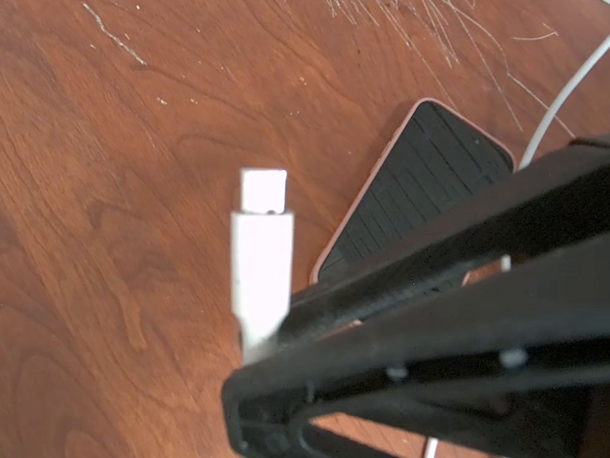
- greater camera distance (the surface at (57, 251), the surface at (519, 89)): the surface at (519, 89)
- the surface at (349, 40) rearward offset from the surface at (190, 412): 119 millimetres
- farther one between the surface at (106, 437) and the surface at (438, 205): the surface at (438, 205)
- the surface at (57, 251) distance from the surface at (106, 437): 87 millimetres
